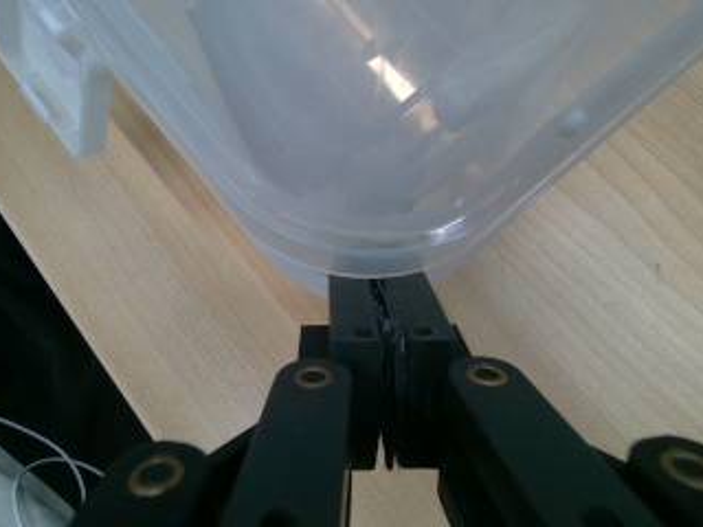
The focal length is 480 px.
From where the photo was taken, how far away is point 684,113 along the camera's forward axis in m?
0.229

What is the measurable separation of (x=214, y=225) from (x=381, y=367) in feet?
0.541

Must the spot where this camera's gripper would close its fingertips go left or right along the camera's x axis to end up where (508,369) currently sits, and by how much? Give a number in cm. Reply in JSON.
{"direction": "right", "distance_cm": 1.9}

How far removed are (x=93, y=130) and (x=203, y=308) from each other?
8.8cm

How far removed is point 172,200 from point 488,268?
0.503 feet

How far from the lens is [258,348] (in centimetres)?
21.3

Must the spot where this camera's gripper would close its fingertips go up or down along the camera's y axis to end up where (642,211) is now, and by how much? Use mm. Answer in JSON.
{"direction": "up", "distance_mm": 32}

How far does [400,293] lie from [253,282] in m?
0.134

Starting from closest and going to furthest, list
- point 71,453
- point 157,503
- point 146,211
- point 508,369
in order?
point 157,503
point 508,369
point 146,211
point 71,453

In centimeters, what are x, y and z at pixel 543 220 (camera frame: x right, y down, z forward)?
(8.7, -1.9, 22.0)

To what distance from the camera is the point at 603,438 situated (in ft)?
0.655

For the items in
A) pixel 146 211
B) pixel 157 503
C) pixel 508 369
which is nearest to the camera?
pixel 157 503

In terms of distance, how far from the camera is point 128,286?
22.1 cm

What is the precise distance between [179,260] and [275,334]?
5.9 cm

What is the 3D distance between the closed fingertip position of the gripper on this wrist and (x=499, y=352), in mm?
117

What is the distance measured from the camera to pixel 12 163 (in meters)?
0.238

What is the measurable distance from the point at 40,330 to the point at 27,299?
2.5cm

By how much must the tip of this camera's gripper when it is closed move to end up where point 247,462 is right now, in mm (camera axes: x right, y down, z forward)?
(-16, 14, -59)

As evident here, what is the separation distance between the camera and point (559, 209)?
0.221 metres

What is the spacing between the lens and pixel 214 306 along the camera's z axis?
217 millimetres

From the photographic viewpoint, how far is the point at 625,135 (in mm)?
228

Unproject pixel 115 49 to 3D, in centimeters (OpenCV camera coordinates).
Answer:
(-7.8, -7.1, 15.3)

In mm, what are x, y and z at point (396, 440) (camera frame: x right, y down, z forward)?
(8, 31, 84)

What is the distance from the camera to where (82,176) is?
9.23 inches

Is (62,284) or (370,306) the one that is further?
(62,284)

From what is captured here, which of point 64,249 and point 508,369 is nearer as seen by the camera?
point 508,369

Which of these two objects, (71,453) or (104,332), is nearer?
(104,332)
